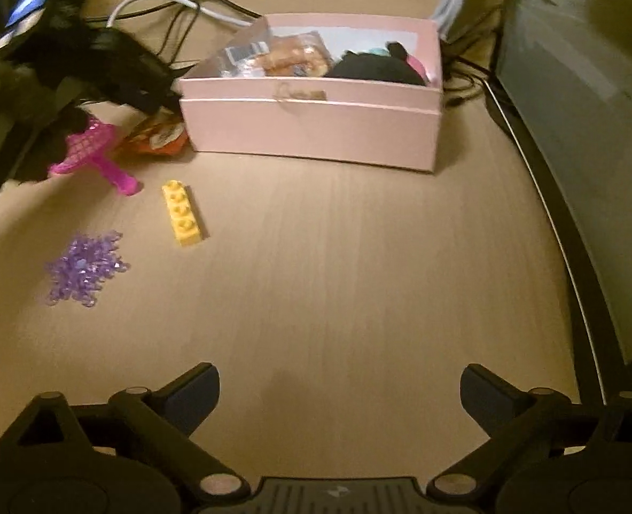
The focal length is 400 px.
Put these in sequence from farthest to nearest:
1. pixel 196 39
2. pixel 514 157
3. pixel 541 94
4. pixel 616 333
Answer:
pixel 196 39 → pixel 514 157 → pixel 541 94 → pixel 616 333

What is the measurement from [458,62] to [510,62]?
10.7 centimetres

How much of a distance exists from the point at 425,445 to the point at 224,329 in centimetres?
12.1

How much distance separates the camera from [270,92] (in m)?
0.272

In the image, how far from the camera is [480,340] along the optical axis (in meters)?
0.203

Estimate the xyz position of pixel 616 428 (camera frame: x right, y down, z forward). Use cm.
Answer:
(6.3, 3.5, 6.1)

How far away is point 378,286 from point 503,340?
79 millimetres

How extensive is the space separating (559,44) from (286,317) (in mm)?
269

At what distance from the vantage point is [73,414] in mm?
69

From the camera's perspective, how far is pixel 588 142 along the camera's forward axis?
193mm

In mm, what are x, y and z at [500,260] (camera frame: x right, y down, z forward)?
(119, 1, 241)

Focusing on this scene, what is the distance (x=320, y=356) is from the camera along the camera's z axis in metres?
0.201

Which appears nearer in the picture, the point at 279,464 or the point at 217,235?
the point at 279,464

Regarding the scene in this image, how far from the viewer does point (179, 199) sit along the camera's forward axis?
272mm

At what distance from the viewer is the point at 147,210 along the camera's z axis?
281 mm

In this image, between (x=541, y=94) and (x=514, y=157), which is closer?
(x=541, y=94)

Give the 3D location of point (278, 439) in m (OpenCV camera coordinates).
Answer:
(-0.018, 0.084, 0.172)

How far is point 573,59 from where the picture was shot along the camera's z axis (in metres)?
0.206

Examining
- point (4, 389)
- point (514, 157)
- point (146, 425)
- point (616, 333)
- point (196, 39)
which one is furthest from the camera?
point (196, 39)

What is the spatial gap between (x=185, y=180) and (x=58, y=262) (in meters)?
0.118

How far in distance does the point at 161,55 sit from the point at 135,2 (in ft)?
0.290

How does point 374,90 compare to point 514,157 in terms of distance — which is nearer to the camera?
point 374,90

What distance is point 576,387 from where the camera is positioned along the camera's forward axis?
17.9cm
